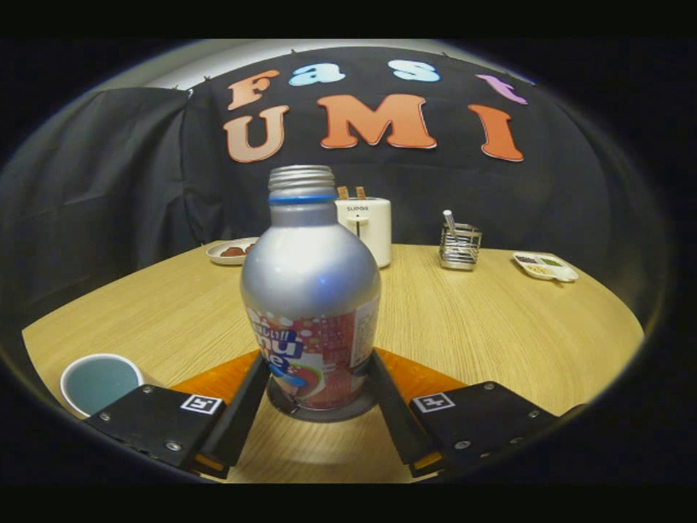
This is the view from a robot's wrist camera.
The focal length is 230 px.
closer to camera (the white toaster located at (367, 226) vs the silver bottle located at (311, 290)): silver bottle
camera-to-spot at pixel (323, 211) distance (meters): 0.100
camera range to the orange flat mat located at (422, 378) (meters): 0.102
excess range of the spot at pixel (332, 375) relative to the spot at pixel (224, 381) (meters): 0.024
